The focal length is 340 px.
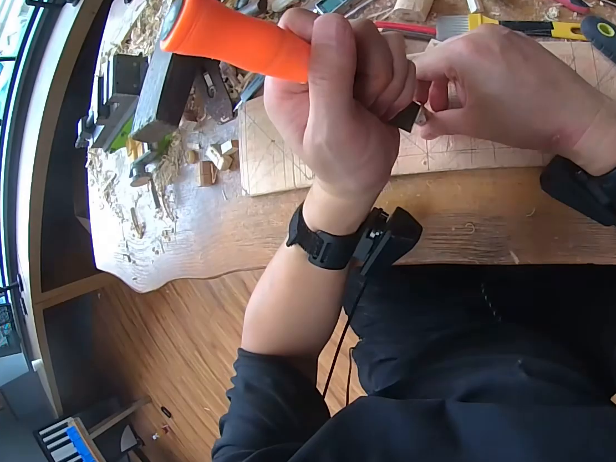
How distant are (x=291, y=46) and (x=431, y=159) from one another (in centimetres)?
18.1

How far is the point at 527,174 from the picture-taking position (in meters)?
0.24

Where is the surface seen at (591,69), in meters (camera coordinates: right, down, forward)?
(0.216, -0.148, 0.185)

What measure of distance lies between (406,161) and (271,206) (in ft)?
0.56

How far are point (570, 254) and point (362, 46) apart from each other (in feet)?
0.78

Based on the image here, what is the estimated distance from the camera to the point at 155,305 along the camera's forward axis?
2.24 meters

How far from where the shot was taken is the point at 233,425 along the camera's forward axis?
0.27 metres

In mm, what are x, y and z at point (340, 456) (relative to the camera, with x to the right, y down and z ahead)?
(14, 176, 226)

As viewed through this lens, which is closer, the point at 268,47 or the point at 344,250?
the point at 268,47

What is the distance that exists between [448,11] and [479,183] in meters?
0.18

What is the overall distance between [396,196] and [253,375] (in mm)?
219

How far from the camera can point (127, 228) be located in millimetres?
637

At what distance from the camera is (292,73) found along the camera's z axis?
14.5 centimetres

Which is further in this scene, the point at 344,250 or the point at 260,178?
the point at 260,178

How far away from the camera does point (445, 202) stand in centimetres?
28.5

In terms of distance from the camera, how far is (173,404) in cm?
258.5

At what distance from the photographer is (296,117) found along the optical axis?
173 mm

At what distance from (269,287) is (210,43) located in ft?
0.72

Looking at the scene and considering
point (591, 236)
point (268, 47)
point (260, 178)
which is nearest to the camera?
point (268, 47)

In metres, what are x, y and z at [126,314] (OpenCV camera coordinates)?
(-1.696, 0.657, 2.700)

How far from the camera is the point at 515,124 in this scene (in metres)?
0.17

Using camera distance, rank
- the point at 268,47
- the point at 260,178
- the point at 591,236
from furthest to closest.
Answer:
1. the point at 260,178
2. the point at 591,236
3. the point at 268,47
